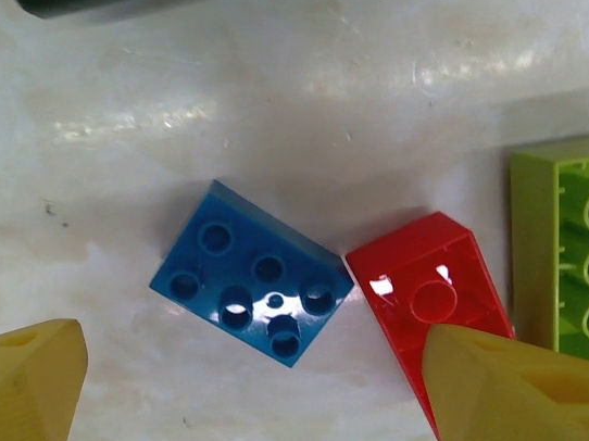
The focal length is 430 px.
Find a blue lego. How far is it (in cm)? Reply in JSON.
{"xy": [252, 272], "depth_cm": 11.1}
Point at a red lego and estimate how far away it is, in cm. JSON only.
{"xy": [431, 288], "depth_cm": 11.6}
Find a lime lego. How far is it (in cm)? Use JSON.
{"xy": [562, 250], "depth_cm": 11.6}
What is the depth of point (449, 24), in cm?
11.9
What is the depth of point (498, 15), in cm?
11.8
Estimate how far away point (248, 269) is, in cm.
11.4
